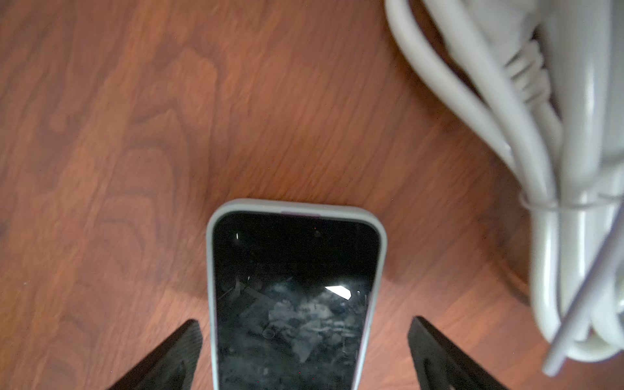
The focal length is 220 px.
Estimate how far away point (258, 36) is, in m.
0.08
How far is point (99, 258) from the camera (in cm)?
9.9
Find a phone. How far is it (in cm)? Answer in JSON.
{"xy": [295, 257], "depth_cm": 9.4}
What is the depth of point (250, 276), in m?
0.10
